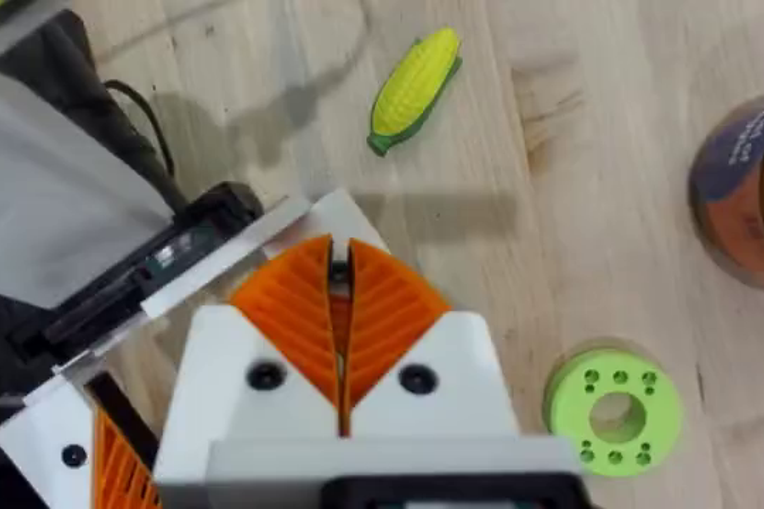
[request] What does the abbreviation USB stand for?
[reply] Universal Serial Bus
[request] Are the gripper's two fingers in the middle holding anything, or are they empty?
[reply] The gripper's two fingers are empty.
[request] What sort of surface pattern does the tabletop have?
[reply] Pale wood grain
[request] what depth is the yellow corn at column 415, row 85 at
Answer in a sentence.
[reply] That's 333 mm.
[request] The yellow corn at column 415, row 85: how wide? Tell me briefly.
[reply] Around 35 mm across.
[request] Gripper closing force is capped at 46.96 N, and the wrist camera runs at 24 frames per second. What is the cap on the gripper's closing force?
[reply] The gripper's closing force is capped at 46.96 N.
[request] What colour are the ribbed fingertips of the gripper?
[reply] Orange
